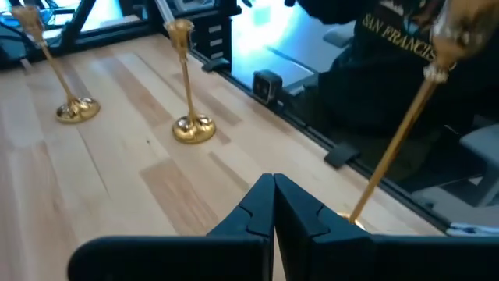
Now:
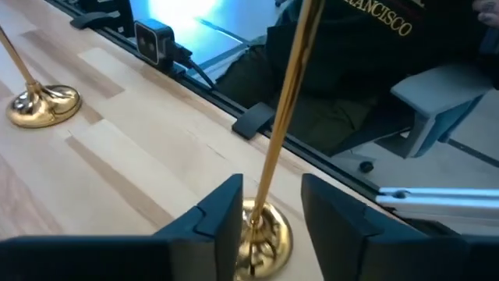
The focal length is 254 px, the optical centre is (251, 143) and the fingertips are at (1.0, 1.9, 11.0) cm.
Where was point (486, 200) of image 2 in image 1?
out of view
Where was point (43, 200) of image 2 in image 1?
[201, 194]
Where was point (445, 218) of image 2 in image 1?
out of view
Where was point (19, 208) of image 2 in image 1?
[188, 197]
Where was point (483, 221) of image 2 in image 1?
out of view
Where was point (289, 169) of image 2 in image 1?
[375, 198]
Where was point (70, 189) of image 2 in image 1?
[216, 188]
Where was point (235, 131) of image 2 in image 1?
[327, 161]
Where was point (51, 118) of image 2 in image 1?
[199, 137]
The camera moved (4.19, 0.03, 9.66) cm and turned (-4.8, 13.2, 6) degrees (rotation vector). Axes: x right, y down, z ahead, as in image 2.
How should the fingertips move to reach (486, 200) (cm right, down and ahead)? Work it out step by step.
In image 1: out of view, so can't triangulate
Estimated depth: about 18.1 cm
Right of the camera: about 17.0 cm
Down from the camera: about 4.2 cm
From the fingertips = (right, down, depth) - fingertips = (17.0, 4.2, 18.1) - (1.0, 1.9, 11.0) = (16.0, 2.3, 7.1) cm
Between the fingers? no
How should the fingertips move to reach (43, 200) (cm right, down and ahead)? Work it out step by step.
In image 1: (201, 194)
Lens distortion: small
Without the rotation = (201, 194) rotated by (4.8, -13.2, -6) degrees = (143, 183)
Shift in x = 143 - 43 = 100 px
Pixels from centre = 143 - 251 = -108 px
Depth = (focal length * move right - pixels from centre * move ahead) / shift = (254 * 4.19 - (-108) * 9.66) / 100 = (1064.26 - (-1043.28)) / 100 = 2107.54 / 100 = 21.1 cm
Right of the camera: about -17.6 cm
Down from the camera: about 4.8 cm
From the fingertips = (right, down, depth) - fingertips = (-17.6, 4.8, 21.1) - (1.0, 1.9, 11.0) = (-18.6, 2.9, 10.1) cm
Between the fingers? no
